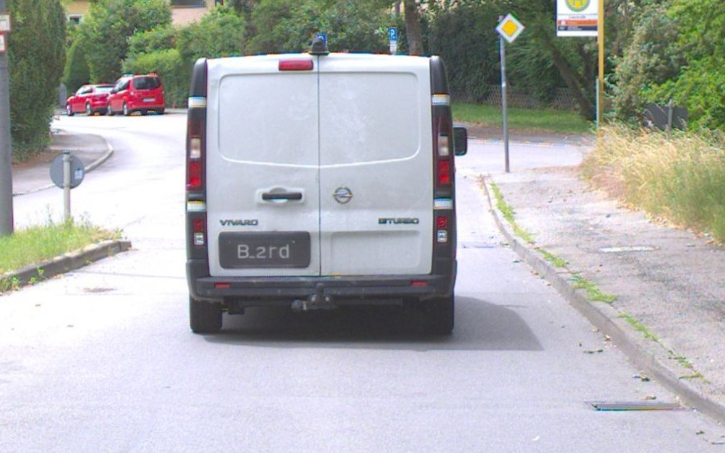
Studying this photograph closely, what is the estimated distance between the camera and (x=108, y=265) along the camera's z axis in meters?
29.3

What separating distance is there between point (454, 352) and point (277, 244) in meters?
1.39

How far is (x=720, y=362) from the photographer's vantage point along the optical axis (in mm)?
16582

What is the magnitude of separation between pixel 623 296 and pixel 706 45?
2808cm

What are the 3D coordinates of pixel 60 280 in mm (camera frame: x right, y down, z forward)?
(-2808, 502, 26015)

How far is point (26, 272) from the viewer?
25.2 m

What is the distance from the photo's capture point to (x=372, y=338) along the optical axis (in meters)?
19.6

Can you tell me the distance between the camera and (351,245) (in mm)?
18204

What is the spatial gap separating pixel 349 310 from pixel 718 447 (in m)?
5.21

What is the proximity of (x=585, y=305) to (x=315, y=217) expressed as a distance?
5.14 meters

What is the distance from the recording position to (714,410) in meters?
14.7

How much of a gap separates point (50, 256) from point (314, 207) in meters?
9.05

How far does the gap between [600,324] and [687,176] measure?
13.8 m

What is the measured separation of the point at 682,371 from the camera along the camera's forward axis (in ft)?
53.4

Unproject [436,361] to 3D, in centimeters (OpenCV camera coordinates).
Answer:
(47, 85, 1786)

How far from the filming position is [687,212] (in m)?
33.3

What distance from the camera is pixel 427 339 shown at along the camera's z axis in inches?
764

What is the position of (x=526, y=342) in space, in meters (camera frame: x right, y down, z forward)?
(1.13, 0.79, 19.20)
